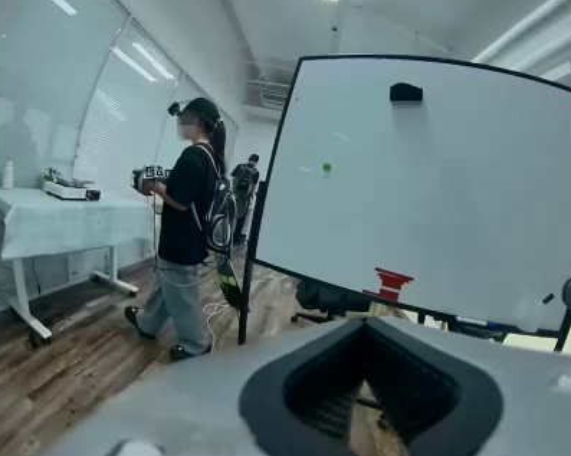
**Question:** camera to the surface at x=481, y=180 distance pls
Measure in millimetres.
**Answer:** The estimated depth of the surface at x=481, y=180 from the camera is 474 mm.

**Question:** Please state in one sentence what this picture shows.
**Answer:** The picture shows a person in a cap and dark T-shirt walking through a bright room beside a large whiteboard, viewed past the dark jaws of a gripper.

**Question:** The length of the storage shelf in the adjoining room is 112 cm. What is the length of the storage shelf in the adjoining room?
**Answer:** The storage shelf in the adjoining room is 112 cm long.

**Question:** I'd like the distance from the camera to the surface at x=217, y=49. Measure in millimetres.
**Answer:** The surface at x=217, y=49 appears at a camera distance of 2577 mm.

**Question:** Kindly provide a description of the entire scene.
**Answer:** The scene is a bright indoor room with a wood-look floor, where a large whiteboard with a dark frame stands on the right and a table with a pale covering stands on the left. Between them, a person wearing a cap, a dark T-shirt and a backpack holds a device, while another person is visible farther back. Dark gripper jaws appear in the foreground at the bottom.

**Question:** State how much farther from the camera the surface at x=239, y=32 is than the black block at pixel x=404, y=95. Measure in millimetres.
**Answer:** The surface at x=239, y=32 is farther from the camera than the black block at pixel x=404, y=95 by 2041 mm.

